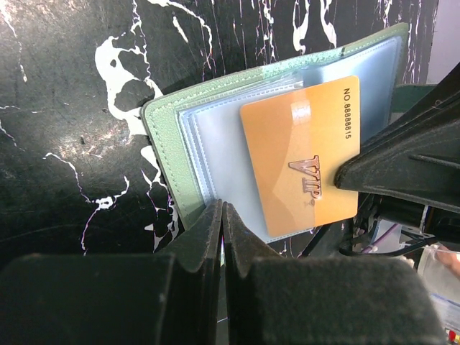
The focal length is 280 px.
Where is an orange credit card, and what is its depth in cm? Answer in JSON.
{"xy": [302, 132], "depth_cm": 13.4}
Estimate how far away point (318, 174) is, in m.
0.147
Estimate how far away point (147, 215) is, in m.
0.126
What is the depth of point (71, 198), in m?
0.100
